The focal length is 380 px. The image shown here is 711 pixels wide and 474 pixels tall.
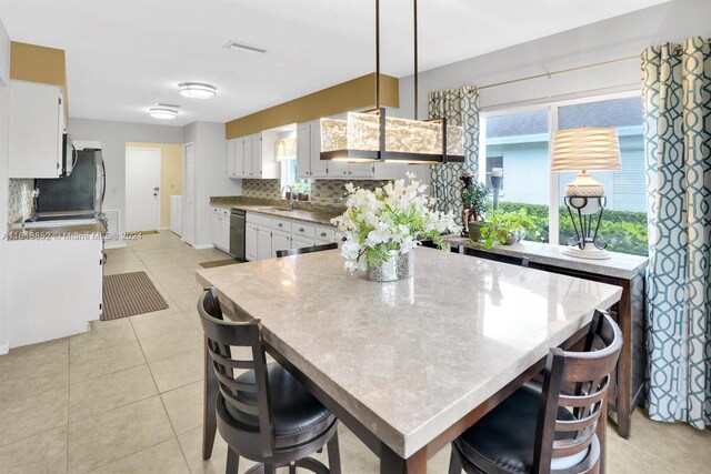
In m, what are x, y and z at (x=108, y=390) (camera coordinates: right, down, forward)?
(-1.63, 1.01, 2.49)

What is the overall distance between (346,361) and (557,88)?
2871mm

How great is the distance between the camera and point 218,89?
4770 mm

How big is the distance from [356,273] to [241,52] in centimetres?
263

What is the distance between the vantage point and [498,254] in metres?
2.78

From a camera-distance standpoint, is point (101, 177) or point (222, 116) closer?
point (101, 177)

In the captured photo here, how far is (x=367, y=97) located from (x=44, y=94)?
2.88m

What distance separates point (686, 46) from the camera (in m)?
2.17

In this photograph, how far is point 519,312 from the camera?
52.9 inches

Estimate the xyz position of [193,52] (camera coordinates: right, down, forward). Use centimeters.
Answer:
(-148, -169, 345)

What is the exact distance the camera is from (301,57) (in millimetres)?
3541

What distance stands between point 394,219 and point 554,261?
1.38 metres

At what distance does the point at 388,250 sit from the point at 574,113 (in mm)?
2230

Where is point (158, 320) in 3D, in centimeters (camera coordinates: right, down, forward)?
(-195, 82, 373)

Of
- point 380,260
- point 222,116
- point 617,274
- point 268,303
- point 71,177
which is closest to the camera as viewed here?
point 268,303

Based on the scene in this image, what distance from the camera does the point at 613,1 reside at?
2.39 metres

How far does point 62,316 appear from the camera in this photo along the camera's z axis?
3.26 m

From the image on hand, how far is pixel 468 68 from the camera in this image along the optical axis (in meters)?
3.47

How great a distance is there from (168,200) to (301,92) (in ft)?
21.1

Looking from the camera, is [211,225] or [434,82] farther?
[211,225]

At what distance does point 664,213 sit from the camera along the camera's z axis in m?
2.28

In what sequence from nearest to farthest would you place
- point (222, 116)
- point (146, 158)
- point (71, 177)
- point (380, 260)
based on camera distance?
1. point (380, 260)
2. point (71, 177)
3. point (222, 116)
4. point (146, 158)

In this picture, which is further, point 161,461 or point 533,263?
point 533,263
